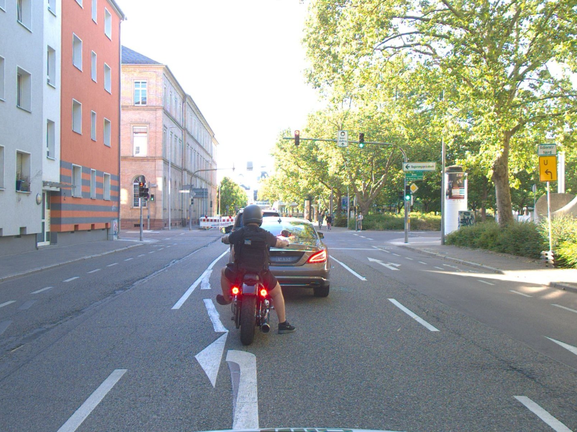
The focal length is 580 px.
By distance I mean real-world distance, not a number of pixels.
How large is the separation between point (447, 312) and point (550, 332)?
1759 millimetres

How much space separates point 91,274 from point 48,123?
10021 mm

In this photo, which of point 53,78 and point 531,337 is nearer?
point 531,337

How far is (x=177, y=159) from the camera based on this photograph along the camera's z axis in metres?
58.8

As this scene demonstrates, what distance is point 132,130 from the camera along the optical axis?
50029mm

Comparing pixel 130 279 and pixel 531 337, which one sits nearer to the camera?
pixel 531 337

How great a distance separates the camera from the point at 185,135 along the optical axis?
62.6m

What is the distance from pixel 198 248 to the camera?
26405mm

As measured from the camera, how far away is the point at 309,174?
75.8 metres

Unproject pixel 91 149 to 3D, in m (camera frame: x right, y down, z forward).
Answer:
(-9.51, -3.06, 27.94)

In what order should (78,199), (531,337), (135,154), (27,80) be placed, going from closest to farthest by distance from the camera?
(531,337) < (27,80) < (78,199) < (135,154)

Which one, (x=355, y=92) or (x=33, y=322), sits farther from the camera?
(x=355, y=92)

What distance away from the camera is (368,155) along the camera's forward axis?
52751 millimetres

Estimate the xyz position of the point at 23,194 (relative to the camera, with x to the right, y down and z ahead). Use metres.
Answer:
(-9.19, -0.71, 19.99)

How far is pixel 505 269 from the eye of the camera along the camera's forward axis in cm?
1707

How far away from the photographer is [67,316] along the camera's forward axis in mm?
9057

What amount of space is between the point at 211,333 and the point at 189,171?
58.4 meters

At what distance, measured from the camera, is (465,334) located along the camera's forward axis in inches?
302

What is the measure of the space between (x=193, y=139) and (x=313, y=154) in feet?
48.5

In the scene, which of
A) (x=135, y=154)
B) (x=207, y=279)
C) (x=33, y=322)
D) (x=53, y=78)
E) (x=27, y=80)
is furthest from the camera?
(x=135, y=154)

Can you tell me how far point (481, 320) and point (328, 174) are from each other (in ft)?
209

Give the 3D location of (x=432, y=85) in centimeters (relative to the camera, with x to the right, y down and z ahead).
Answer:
(658, -570, 2678)

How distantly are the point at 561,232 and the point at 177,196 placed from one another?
150 feet
